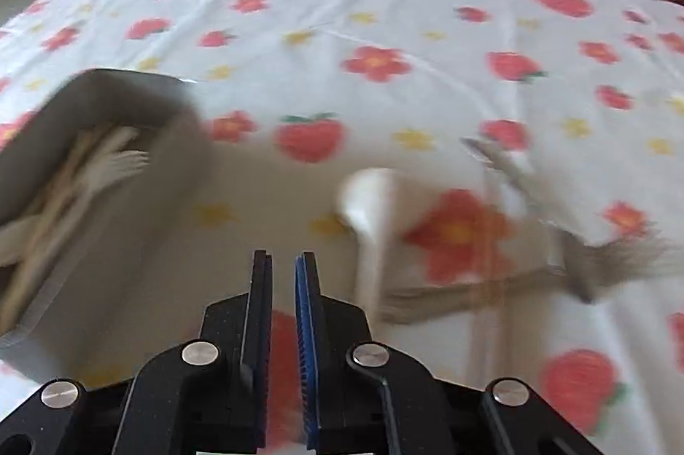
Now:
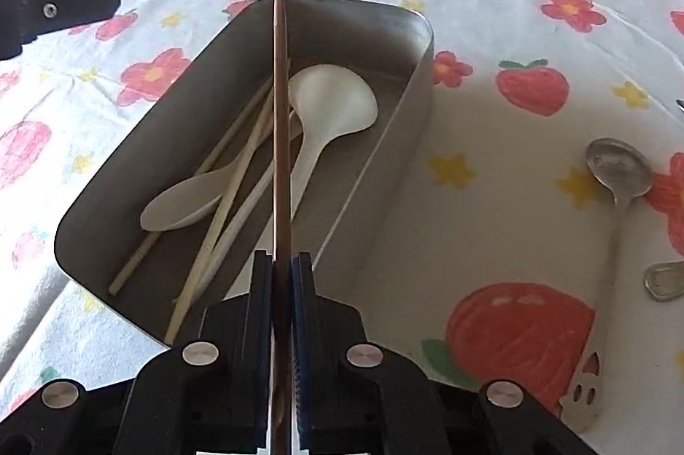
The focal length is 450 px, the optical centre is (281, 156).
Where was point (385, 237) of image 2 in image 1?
[150, 269]
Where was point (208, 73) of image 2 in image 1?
[34, 139]
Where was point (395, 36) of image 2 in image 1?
[176, 103]
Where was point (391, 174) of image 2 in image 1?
[148, 217]
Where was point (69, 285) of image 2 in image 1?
out of view
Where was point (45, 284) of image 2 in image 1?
out of view
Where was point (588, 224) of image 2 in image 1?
[333, 259]
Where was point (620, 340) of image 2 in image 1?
hidden
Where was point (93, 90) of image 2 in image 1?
out of view
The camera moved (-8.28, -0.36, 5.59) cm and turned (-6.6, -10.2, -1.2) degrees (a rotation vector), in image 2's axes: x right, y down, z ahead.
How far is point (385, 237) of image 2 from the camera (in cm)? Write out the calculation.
Same point in image 1: (150, 269)
Lens distortion: too large to triangulate
Depth ≈ 21.3 cm
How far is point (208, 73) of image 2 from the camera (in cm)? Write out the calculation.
Same point in image 1: (34, 139)
Lens distortion: too large to triangulate
Depth ≈ 26.1 cm
